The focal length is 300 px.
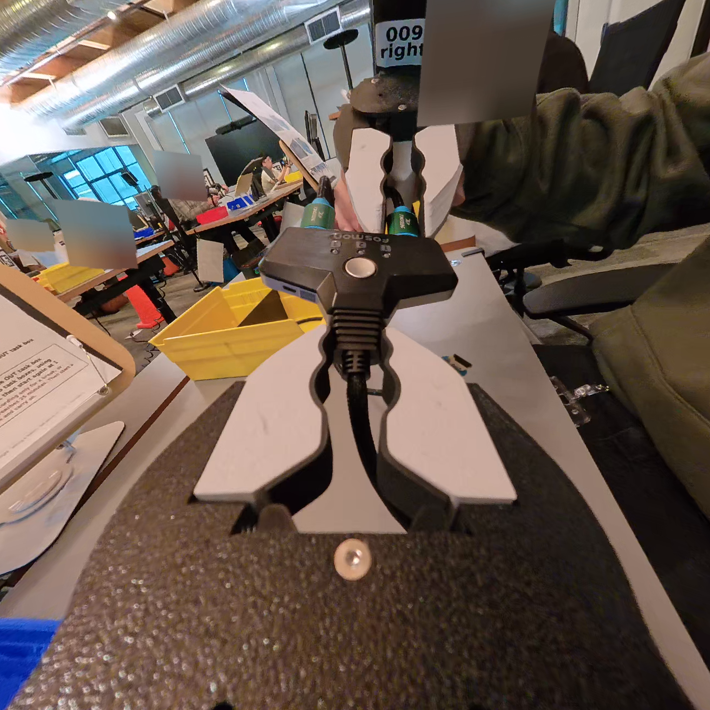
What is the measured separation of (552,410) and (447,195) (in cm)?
24.5

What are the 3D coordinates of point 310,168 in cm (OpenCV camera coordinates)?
(-17.4, -72.2, 115.6)

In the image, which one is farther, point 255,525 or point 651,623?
point 651,623

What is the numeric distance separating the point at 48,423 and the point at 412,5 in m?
0.518

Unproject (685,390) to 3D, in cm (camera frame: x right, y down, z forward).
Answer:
(25.7, 2.8, 23.2)

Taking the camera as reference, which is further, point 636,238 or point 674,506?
point 636,238

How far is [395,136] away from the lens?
21.9cm

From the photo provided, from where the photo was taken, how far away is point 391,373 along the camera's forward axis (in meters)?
0.097

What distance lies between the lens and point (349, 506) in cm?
28.5

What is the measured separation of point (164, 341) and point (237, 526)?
525 mm

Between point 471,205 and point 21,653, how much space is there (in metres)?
0.518

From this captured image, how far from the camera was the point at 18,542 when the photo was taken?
0.360 metres

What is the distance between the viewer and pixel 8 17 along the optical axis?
9.083ft

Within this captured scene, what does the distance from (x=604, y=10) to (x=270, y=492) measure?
4.798 metres

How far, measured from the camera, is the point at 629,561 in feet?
0.654

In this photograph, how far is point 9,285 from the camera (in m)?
0.389

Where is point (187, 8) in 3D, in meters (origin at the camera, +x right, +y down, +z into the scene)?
(-2.286, -4.719, 4.066)

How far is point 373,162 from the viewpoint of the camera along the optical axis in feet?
0.635

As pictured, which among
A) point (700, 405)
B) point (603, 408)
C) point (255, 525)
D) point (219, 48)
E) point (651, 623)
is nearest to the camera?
point (255, 525)

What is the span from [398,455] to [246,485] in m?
0.035

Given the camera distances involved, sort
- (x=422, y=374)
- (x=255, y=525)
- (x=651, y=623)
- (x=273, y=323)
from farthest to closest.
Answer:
(x=273, y=323)
(x=651, y=623)
(x=422, y=374)
(x=255, y=525)

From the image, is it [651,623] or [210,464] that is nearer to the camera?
[210,464]

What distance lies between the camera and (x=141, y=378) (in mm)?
640
